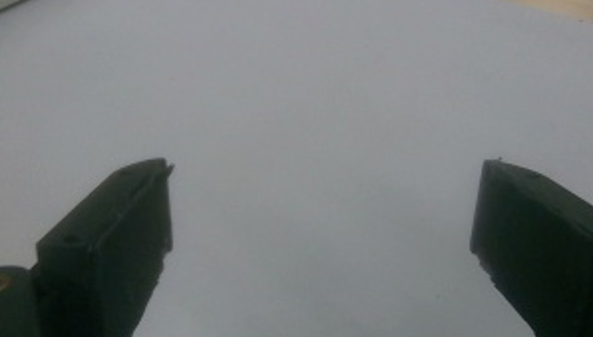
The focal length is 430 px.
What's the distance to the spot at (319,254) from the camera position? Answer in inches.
approx. 8.0 inches

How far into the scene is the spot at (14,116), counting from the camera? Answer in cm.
approx. 26.8 centimeters

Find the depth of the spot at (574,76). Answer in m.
approx. 0.290 meters

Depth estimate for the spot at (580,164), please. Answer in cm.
approx. 23.9 centimeters

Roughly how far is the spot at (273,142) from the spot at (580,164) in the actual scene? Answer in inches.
approx. 6.7 inches

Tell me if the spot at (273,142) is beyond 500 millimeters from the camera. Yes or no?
no

